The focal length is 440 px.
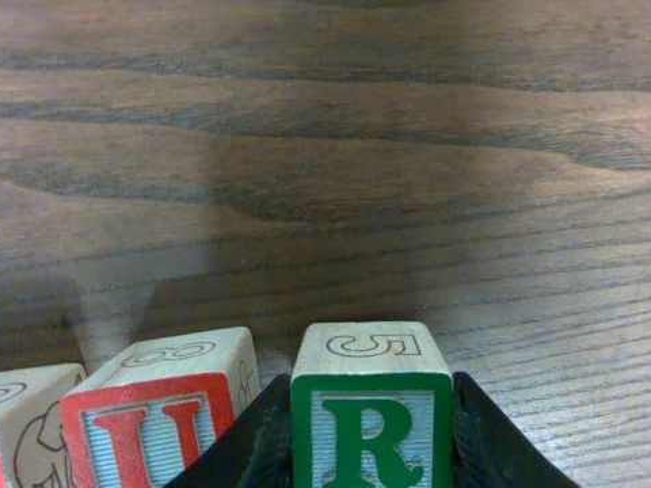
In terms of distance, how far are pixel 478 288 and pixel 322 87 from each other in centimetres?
6.4

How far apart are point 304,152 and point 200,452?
68 millimetres

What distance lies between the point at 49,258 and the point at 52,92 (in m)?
0.038

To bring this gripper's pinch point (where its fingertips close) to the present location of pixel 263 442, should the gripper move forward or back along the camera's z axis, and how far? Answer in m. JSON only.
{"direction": "back", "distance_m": 0.025}

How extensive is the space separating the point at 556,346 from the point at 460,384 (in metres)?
0.047

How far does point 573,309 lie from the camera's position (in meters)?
0.113

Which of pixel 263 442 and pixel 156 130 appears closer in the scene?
pixel 263 442

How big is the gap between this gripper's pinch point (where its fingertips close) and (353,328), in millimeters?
17

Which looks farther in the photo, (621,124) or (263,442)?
(621,124)

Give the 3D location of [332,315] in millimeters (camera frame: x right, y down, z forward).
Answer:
(2, 18, 112)

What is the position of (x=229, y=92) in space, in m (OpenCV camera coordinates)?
(-0.022, -0.036, 0.107)

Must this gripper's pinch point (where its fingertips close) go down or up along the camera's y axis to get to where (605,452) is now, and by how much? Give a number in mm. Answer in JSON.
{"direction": "down", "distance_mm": 25}

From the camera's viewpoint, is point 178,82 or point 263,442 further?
point 178,82

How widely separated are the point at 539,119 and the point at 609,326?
0.194ft

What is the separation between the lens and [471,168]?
0.109 metres

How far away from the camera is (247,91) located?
0.107 m

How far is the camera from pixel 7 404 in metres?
0.090

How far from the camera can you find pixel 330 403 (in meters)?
0.079

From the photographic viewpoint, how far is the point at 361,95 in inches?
4.22

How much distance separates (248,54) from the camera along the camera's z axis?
0.106 meters

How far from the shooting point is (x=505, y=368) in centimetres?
11.4

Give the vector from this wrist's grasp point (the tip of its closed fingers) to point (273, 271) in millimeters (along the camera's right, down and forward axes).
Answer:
(-20, -27, 16)

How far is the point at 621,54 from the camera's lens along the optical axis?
0.107 meters

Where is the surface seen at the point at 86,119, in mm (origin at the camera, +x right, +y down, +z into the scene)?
(-55, -29, 107)

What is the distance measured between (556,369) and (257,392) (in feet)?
0.260
